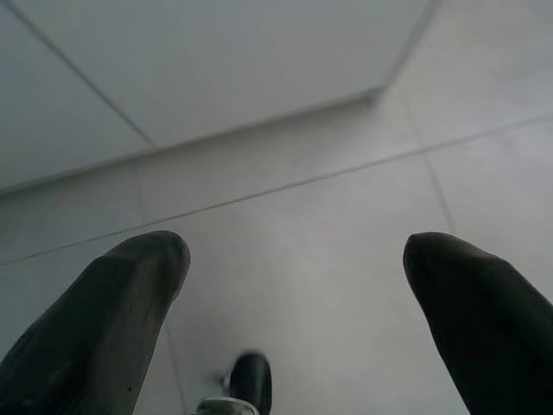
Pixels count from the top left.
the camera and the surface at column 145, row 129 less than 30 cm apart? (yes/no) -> No.
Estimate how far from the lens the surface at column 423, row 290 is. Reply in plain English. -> About 9.2 cm from the camera.
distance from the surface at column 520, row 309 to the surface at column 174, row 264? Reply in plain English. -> Best guess: 8.0 cm.
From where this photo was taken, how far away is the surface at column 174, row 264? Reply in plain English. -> The surface at column 174, row 264 sits about 9.7 cm away.
